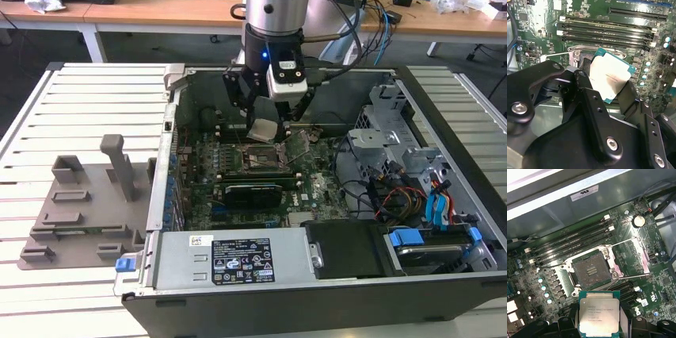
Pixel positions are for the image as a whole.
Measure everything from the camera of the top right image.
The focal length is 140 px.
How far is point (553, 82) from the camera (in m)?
0.101
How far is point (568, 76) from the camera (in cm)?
11.2
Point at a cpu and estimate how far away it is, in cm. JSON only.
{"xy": [609, 78], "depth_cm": 14.5}
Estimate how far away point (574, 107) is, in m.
0.093
